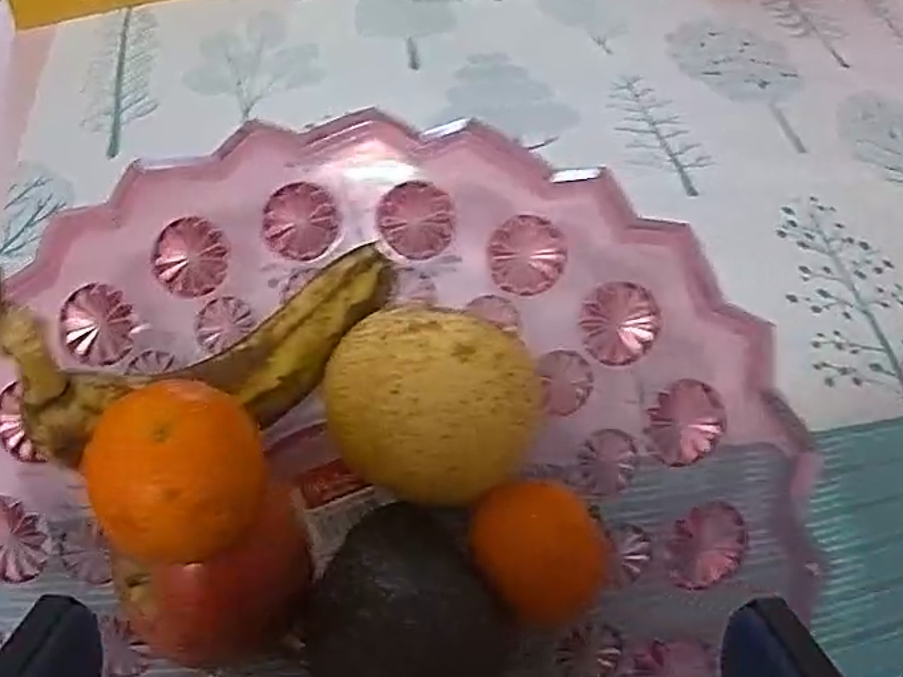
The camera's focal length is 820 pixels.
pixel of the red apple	[222, 600]
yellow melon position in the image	[434, 404]
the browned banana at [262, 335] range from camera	10.8 in
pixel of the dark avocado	[408, 627]
